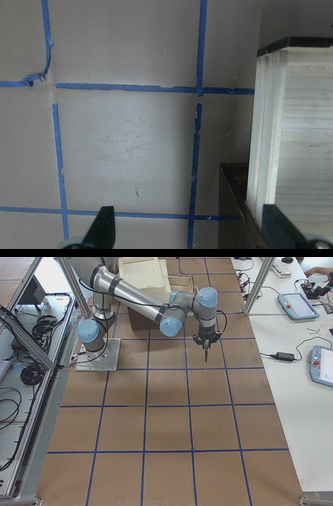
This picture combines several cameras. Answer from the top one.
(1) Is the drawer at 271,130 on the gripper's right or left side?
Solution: right
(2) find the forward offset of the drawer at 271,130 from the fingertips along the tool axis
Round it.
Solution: about 3 inches
